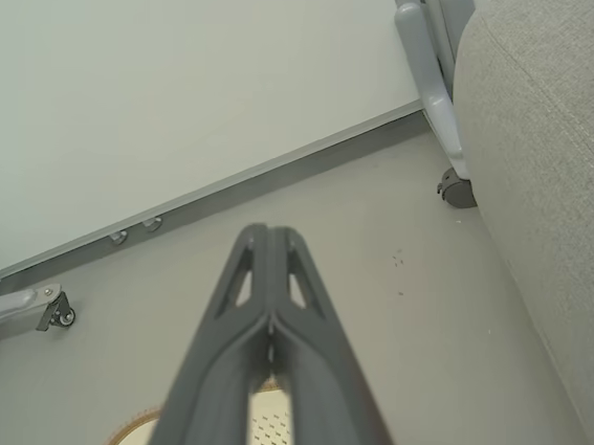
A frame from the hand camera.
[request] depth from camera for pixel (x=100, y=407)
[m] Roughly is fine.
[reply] 0.77
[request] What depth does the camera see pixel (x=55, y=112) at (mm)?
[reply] 804
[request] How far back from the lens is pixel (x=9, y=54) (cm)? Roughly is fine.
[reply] 74
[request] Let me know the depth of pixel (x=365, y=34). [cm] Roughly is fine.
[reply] 76
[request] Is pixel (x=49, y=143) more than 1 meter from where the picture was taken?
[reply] no
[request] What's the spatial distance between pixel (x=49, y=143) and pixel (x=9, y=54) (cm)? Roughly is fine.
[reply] 16
